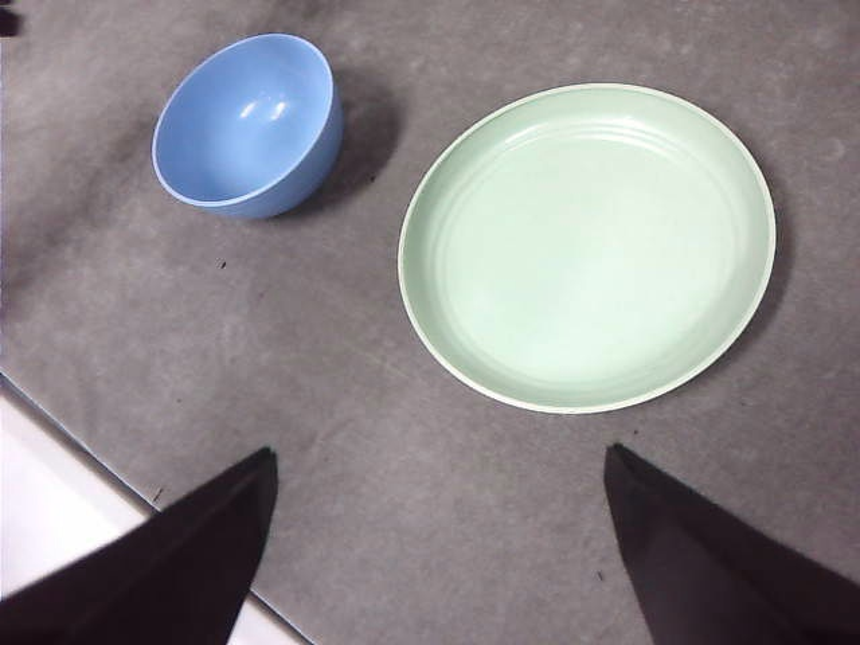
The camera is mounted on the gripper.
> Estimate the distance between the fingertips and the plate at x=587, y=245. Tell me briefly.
Something like 25.9 cm.
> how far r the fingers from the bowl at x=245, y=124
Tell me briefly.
It's 40.8 cm.
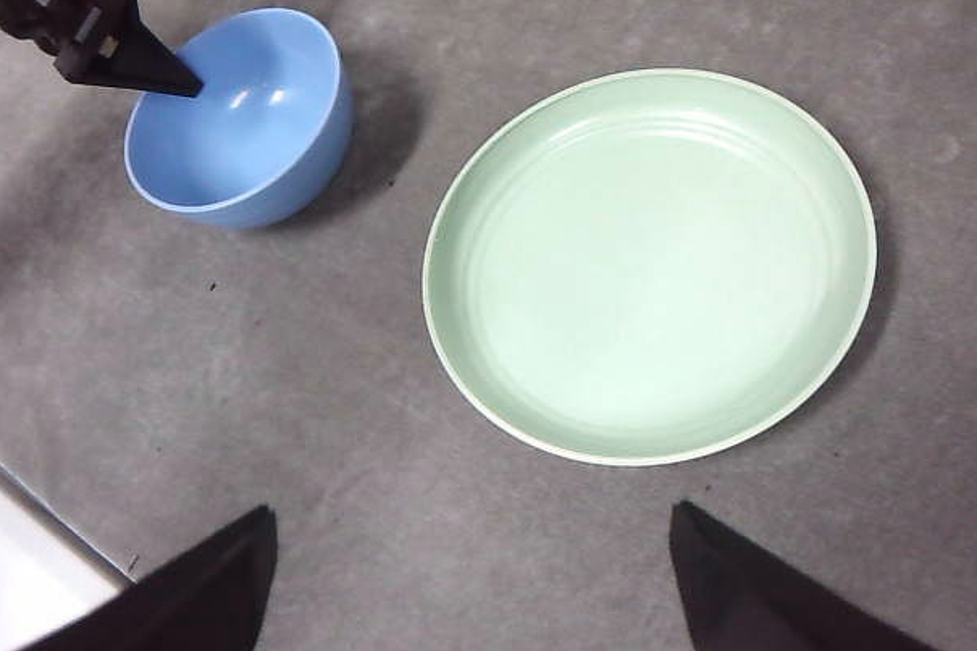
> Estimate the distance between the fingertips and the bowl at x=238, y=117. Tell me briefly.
Something like 40.6 cm.
